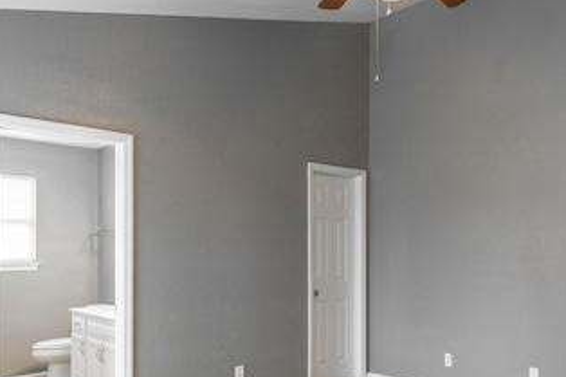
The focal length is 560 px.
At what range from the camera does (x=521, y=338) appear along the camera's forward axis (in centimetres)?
404

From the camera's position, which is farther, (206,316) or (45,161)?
(45,161)

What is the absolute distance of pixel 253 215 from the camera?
454 centimetres

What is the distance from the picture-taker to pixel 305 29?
16.3 ft

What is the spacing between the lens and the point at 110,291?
6.09 meters

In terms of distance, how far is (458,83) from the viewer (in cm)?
471

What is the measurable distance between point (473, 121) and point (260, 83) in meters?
1.79

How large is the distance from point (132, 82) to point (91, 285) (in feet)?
9.85

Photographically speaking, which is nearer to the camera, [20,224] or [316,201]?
[316,201]

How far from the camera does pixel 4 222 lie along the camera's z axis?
19.4 feet

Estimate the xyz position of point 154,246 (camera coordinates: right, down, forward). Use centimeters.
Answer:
(-86, 41, 401)

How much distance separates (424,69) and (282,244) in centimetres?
204

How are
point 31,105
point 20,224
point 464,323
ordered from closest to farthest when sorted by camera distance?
point 31,105 < point 464,323 < point 20,224

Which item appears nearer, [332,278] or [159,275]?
[159,275]

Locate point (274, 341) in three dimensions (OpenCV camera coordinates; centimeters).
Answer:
(-5, 127, 457)

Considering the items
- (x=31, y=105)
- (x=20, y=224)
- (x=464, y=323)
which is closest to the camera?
(x=31, y=105)

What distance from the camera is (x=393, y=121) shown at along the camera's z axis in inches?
207

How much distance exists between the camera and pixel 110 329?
446 cm

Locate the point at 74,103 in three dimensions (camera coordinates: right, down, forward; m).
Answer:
(-1.25, -0.51, 3.76)

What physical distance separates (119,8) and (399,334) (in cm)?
346

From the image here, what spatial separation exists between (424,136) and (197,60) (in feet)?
6.71

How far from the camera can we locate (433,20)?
16.3 feet

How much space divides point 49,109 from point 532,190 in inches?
133
